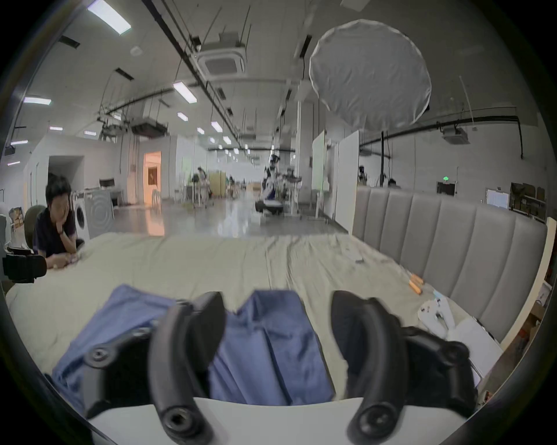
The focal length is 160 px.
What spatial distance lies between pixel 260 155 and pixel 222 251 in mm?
6698

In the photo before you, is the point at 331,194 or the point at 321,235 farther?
the point at 331,194

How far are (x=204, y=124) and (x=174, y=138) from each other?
5.197 feet

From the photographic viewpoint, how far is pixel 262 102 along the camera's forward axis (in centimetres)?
571.9

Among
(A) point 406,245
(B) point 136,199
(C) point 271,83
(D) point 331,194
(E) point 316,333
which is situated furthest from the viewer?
(B) point 136,199

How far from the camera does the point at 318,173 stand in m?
3.93

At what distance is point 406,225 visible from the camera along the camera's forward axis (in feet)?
1.96

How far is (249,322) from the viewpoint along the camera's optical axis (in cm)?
35.9

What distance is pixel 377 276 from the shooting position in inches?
21.92

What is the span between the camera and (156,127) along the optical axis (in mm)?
4665

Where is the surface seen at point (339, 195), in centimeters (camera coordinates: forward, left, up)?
(319.1, -124.8, 56.1)

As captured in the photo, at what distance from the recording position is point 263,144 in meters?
6.97

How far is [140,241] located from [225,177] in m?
6.19

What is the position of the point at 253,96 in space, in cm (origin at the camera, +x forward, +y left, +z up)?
(544.3, 103.4, 520.7)

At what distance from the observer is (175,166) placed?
560.2 cm

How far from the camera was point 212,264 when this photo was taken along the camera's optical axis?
635 mm

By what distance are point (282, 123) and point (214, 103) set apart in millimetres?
3123

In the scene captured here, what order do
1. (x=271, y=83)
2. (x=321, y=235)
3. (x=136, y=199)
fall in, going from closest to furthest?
(x=321, y=235) < (x=271, y=83) < (x=136, y=199)

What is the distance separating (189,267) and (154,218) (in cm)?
417.8

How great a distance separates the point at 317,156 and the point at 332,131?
2.90 meters

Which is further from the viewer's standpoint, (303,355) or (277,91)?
(277,91)

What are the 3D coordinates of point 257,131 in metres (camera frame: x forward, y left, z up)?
(6.832, 0.986, 4.251)

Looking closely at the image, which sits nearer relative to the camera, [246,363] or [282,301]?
[246,363]
